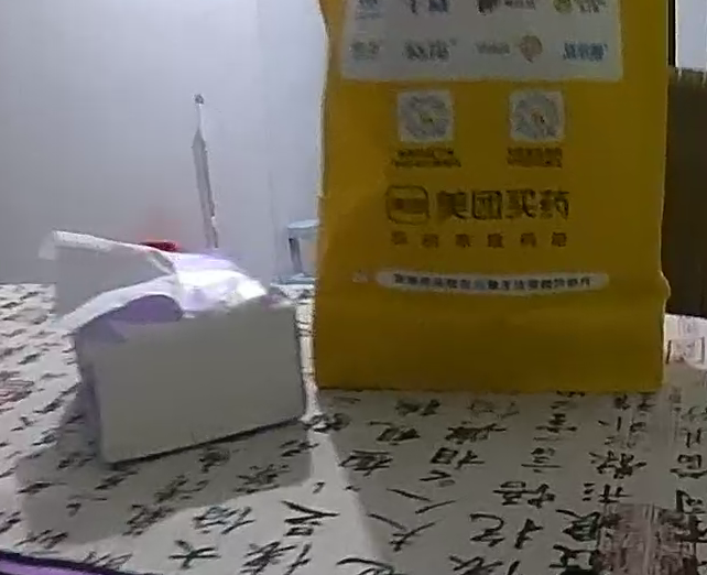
Question: Estimate the real-world distance between pixel <450, 479> and pixel <30, 348>. (Unit: centimeters) Say it as you would aloud.
Answer: Thirty-five centimetres

Question: depth from camera for pixel <365, 175>
(Unit: centimeters) Say it as you would aloud.
Answer: Thirty-seven centimetres

Question: ok so pixel <312, 67> and pixel <450, 479>, which one is further away from the camera in this shot
Answer: Pixel <312, 67>

Question: How far away from the viewer does pixel <273, 95> sit? (Unit: centimeters) Say it as you would aloud.
Answer: Two hundred eighty-eight centimetres

Question: Which has more distance from the camera: pixel <362, 468> or pixel <30, 348>?
Answer: Pixel <30, 348>

